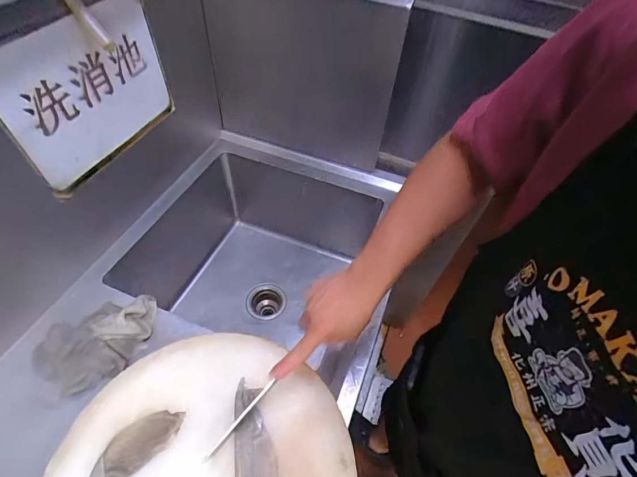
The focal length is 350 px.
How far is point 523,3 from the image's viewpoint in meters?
0.62

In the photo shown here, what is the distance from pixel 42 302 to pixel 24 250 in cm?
10.4

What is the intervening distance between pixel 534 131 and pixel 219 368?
1.635 ft

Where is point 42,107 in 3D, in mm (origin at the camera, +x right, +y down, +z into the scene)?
(-385, -183, 495)

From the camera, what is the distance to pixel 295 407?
20.17 inches

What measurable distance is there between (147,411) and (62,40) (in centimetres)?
52.2

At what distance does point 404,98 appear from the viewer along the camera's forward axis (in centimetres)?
85.2

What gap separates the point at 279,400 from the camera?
0.51m

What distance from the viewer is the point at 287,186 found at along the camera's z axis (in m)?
0.98

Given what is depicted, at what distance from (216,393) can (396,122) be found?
74.6 cm

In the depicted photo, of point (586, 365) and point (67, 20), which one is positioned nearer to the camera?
point (586, 365)

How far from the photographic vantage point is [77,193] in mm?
597

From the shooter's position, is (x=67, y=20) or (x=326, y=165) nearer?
(x=67, y=20)

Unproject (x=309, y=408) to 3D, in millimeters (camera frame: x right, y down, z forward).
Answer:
(-14, 246, 513)

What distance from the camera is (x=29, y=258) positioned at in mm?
581

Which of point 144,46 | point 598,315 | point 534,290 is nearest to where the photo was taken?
point 598,315

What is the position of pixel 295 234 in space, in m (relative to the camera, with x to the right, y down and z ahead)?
(-0.073, -0.013, 1.101)

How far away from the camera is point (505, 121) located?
346 mm

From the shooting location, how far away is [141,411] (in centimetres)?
49.1

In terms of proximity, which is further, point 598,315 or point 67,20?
point 67,20

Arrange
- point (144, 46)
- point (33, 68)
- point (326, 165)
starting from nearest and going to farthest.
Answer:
point (33, 68)
point (144, 46)
point (326, 165)

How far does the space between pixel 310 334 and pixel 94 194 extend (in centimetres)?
46.9

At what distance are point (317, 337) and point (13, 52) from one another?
20.24 inches
